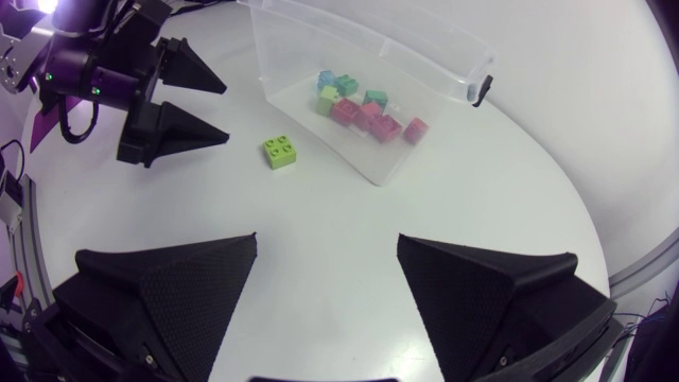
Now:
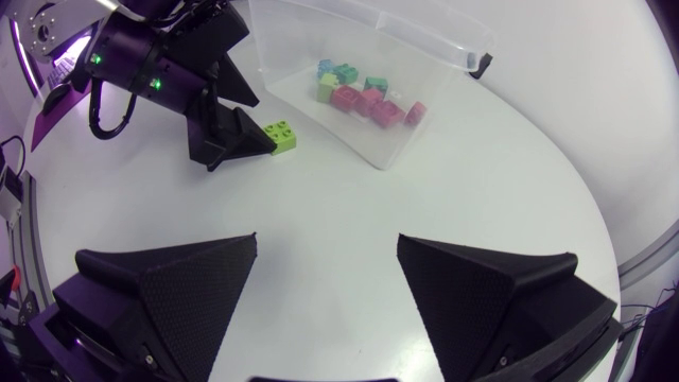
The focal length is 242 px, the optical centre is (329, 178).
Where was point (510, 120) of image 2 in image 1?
[509, 132]
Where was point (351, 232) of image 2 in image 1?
[347, 246]
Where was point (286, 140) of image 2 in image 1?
[287, 155]
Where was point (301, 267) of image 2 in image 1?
[298, 280]
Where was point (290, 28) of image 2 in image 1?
[291, 40]
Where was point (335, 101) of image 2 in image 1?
[335, 115]
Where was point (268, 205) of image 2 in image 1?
[267, 217]
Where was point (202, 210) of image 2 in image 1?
[201, 221]
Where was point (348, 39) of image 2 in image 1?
[350, 56]
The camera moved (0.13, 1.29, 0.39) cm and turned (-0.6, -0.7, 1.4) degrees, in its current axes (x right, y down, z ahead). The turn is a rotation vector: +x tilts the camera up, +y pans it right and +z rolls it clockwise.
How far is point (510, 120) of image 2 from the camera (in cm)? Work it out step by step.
In image 1: (509, 132)
Lens distortion: too large to triangulate
Estimated depth ≈ 41.4 cm
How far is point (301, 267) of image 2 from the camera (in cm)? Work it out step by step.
In image 1: (298, 280)
Lens distortion: too large to triangulate
Estimated depth ≈ 21.0 cm
